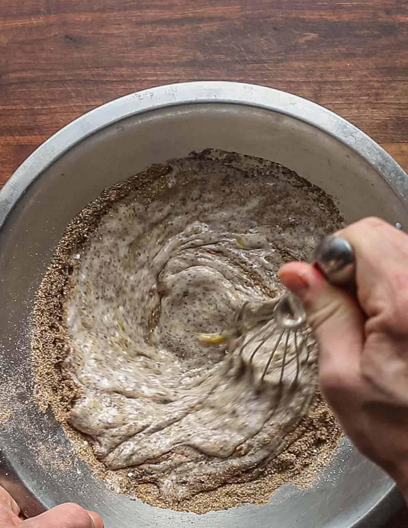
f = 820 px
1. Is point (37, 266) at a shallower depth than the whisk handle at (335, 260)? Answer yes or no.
No.
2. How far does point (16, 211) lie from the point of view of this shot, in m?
0.565 m or so.
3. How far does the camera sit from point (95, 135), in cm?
Estimated at 56.5 cm.
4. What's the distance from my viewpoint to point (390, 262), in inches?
Somewhere near 15.8 in.
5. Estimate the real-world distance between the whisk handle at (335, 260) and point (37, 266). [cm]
It's about 27.1 cm.
